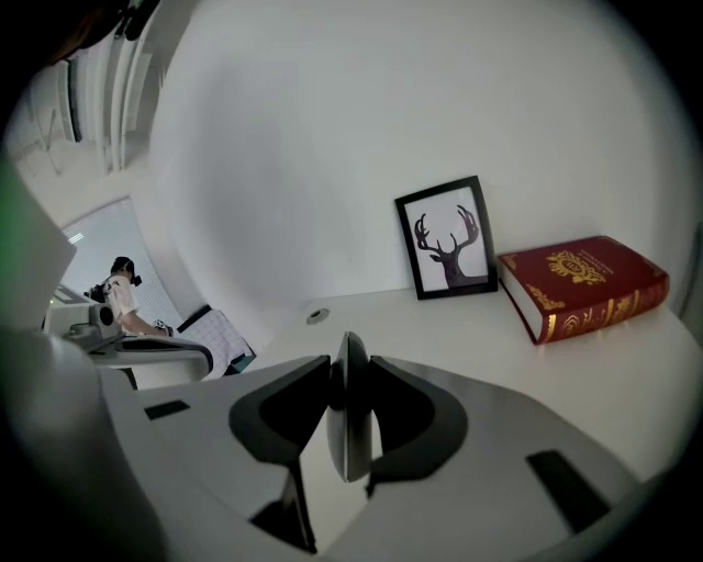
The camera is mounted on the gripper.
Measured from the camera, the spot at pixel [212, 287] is 1.034 metres away.
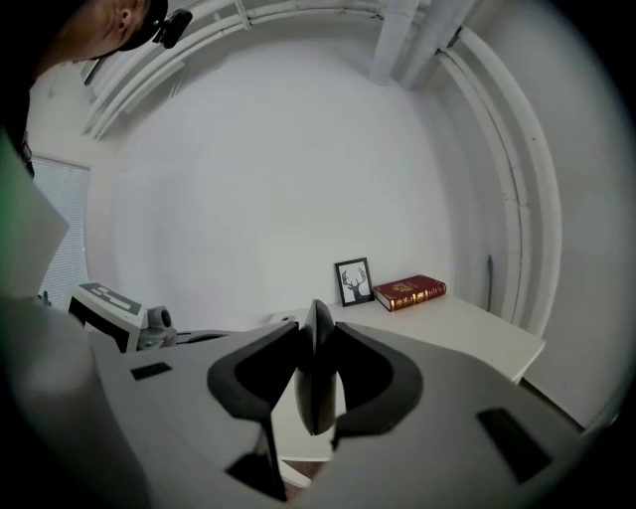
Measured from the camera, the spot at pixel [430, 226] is 0.658 metres away.
